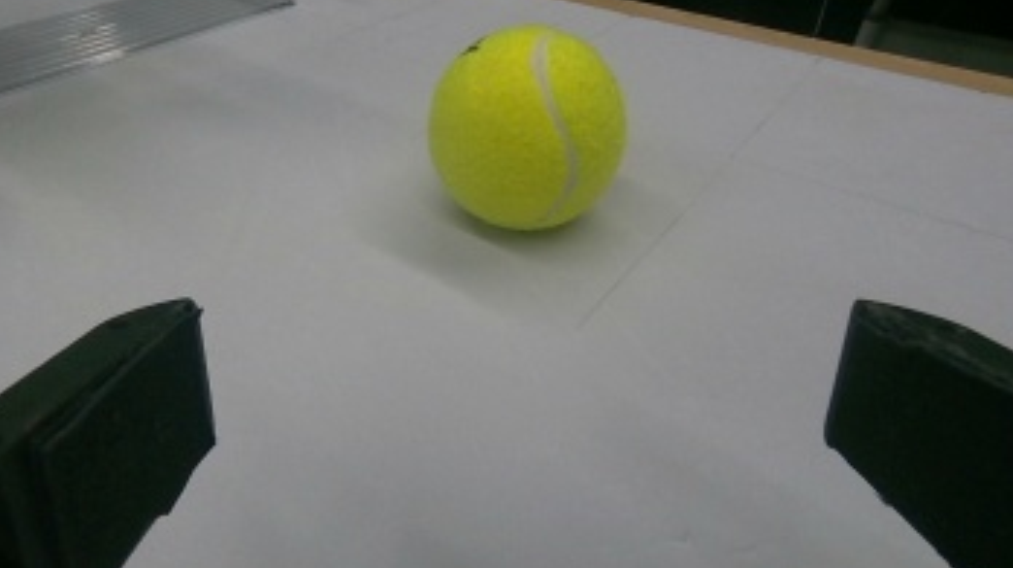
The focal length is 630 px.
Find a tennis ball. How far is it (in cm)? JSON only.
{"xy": [528, 103], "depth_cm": 18.3}
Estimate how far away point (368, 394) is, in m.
0.170
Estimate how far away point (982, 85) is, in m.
0.355
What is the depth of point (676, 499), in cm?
14.7
